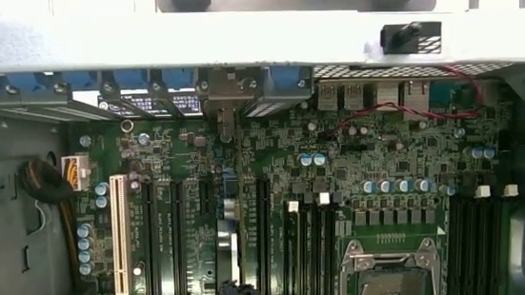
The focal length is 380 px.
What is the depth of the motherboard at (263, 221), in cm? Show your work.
Actual size ≈ 30.8 cm
Edge pixels: (77, 221), (497, 221)
Size in the image = 497 - 77 = 420 px
Distance from the camera = focal length * actual size / size in the image = 380 * 30.8 / 420 = 27.9 cm
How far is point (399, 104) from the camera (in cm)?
24.2
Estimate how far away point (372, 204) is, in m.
0.274
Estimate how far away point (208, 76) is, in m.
0.156
